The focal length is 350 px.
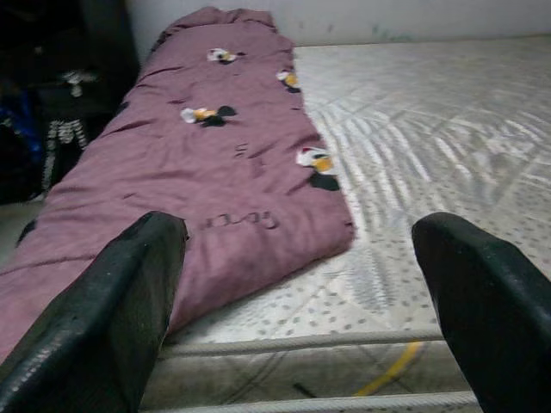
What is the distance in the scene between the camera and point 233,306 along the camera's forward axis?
0.419 m

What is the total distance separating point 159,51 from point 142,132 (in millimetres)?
571

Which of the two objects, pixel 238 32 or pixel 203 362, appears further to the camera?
pixel 238 32

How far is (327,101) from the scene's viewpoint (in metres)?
0.952

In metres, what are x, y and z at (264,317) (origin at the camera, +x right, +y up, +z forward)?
(-0.011, -0.131, 0.409)

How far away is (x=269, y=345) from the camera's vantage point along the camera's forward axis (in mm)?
380

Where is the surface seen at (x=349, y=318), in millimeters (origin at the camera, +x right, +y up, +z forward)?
(87, -132, 406)

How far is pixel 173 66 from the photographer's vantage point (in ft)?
3.701

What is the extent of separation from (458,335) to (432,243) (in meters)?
0.023

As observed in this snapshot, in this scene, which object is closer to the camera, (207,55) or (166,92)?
(166,92)

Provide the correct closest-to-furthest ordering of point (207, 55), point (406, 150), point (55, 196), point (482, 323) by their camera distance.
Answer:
point (482, 323)
point (55, 196)
point (406, 150)
point (207, 55)

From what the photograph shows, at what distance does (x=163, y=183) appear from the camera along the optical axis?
1.978 ft

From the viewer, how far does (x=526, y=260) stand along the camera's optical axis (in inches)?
2.70

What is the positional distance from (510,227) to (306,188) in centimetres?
30.7

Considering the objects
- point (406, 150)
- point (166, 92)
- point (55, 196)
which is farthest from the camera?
point (166, 92)

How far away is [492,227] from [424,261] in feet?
1.648

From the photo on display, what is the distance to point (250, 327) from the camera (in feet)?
1.307

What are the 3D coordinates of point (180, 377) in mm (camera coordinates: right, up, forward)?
(-98, -183, 372)

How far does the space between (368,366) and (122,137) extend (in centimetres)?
68.6

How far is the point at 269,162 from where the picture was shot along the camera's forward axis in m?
0.648

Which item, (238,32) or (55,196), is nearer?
(55,196)

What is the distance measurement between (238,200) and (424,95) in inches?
28.26

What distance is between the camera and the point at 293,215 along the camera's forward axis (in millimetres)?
469
